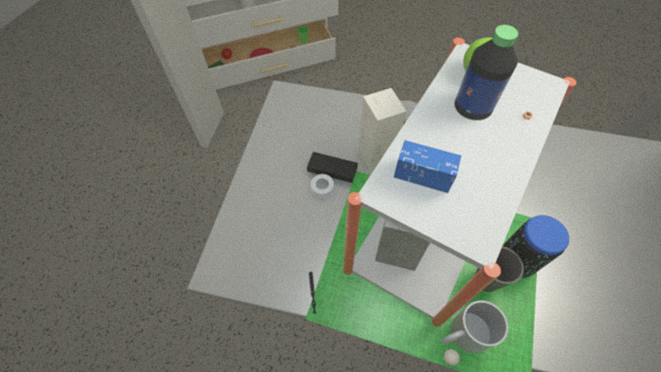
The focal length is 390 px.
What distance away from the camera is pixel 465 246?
52.8 centimetres

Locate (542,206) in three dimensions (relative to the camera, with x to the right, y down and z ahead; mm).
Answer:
(500, 48, 916)

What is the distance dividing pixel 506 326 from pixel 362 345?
970 mm

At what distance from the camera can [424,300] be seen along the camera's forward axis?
2.582 ft

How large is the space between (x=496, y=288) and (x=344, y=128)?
21.05 inches

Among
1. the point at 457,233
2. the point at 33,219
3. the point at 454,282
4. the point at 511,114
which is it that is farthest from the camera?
the point at 33,219

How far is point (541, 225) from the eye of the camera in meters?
0.735

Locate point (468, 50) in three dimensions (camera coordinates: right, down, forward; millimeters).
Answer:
(234, -229, 660)

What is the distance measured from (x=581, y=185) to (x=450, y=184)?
592 millimetres

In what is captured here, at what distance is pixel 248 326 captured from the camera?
62.96 inches

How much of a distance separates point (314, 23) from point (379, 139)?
1882 mm

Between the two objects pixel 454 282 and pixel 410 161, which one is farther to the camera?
pixel 454 282

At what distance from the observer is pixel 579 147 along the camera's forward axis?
1005 millimetres

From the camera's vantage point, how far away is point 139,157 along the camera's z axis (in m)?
2.049

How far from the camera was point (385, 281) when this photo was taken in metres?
0.808

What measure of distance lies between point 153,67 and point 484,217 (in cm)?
240.0

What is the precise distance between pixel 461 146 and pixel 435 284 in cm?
32.7

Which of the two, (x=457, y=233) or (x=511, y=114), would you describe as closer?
(x=457, y=233)

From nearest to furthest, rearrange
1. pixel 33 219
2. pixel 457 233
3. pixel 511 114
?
1. pixel 457 233
2. pixel 511 114
3. pixel 33 219

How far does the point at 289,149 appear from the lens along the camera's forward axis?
100.6cm

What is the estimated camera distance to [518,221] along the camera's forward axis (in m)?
0.895

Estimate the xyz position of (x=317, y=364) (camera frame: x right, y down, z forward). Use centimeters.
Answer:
(-5.1, 70.5, 152.3)
